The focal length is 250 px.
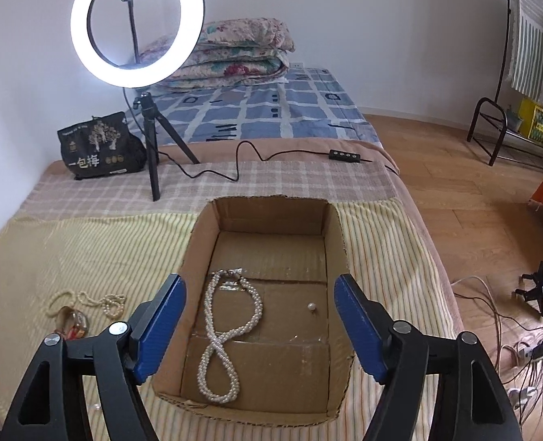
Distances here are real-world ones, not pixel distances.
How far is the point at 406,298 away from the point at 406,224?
13.3cm

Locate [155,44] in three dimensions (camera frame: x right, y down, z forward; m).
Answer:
(-0.512, -0.790, 0.832)

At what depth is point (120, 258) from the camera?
33.8 cm

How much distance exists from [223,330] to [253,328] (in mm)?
33

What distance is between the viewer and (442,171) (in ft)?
3.462

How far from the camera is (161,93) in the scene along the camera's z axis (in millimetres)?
1009

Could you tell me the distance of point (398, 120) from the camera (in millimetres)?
1483

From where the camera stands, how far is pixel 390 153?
116.3cm

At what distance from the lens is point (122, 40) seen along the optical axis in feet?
2.591

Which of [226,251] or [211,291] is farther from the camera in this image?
[226,251]

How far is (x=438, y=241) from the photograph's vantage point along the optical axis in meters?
0.750

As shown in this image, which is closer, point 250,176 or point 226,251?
point 226,251

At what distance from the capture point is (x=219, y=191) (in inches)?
17.64

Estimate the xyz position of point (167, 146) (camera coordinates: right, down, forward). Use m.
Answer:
(-0.265, -0.188, 0.581)

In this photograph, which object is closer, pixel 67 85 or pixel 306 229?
pixel 306 229

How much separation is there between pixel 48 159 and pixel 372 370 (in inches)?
36.20

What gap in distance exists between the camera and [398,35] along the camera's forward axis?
1102mm

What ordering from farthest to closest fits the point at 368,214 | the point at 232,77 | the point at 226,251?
1. the point at 232,77
2. the point at 368,214
3. the point at 226,251

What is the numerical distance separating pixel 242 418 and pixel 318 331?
0.439 ft

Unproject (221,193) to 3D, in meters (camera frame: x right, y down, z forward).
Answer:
(-0.090, -0.049, 0.444)

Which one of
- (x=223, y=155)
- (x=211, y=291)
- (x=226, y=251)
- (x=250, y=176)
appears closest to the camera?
(x=211, y=291)

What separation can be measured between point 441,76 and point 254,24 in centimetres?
134.1

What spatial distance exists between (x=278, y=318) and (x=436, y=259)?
0.878 feet
